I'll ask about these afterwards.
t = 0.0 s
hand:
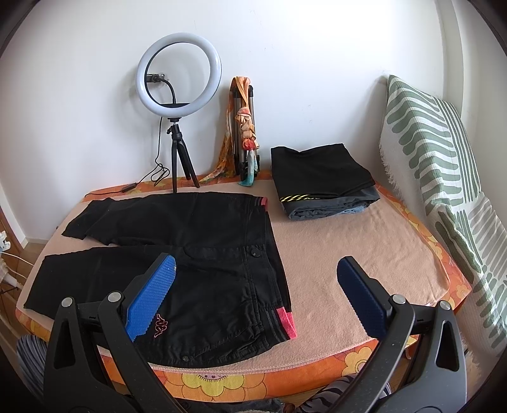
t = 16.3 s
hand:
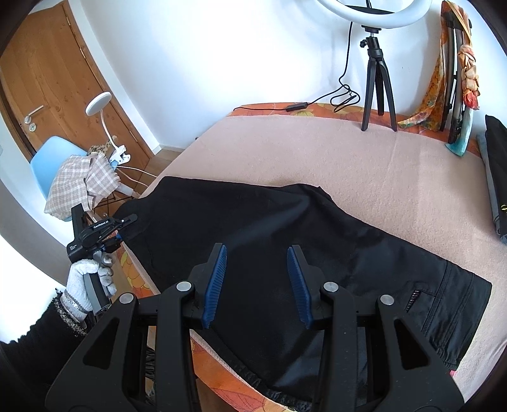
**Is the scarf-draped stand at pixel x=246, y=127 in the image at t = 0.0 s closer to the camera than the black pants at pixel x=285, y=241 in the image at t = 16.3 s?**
nope

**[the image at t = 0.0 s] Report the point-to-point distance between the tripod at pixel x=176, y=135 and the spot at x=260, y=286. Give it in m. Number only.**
0.454

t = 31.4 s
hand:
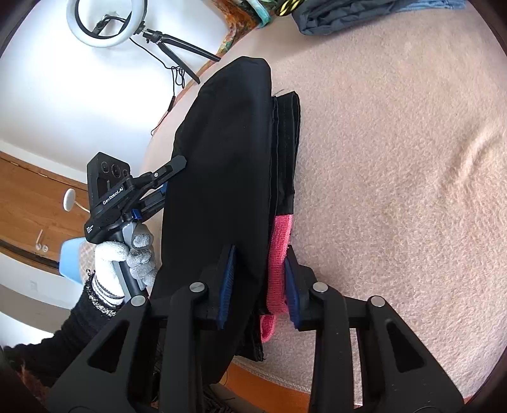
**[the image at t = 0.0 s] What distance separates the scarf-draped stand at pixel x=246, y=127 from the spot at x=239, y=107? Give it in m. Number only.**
0.068

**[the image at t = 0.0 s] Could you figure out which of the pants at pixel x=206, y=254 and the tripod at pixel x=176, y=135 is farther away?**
tripod

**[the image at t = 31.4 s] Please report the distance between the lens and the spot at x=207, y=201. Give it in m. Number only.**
0.156

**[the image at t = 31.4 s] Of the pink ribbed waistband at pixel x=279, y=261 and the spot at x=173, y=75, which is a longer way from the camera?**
spot at x=173, y=75

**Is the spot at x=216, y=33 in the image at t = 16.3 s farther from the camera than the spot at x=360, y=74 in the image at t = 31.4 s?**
yep

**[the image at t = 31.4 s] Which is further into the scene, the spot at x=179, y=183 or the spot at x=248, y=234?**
spot at x=179, y=183

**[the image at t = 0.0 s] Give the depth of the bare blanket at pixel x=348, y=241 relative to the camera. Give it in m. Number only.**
0.388

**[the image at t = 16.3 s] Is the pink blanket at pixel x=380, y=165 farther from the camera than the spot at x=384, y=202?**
yep

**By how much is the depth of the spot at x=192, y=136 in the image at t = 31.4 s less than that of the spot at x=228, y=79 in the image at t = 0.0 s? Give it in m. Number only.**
0.327

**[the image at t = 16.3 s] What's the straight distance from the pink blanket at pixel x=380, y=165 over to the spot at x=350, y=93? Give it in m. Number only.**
0.197

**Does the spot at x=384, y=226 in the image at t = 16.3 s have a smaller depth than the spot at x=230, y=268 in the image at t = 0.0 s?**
yep

